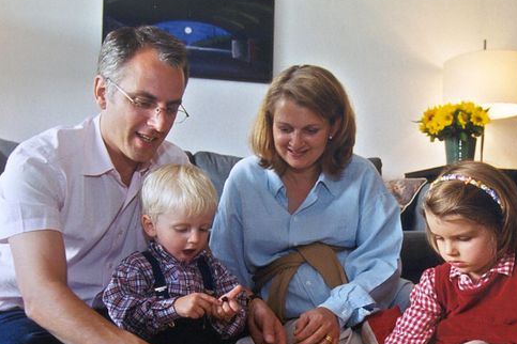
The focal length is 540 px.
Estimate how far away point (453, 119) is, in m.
2.78
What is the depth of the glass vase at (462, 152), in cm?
284.2
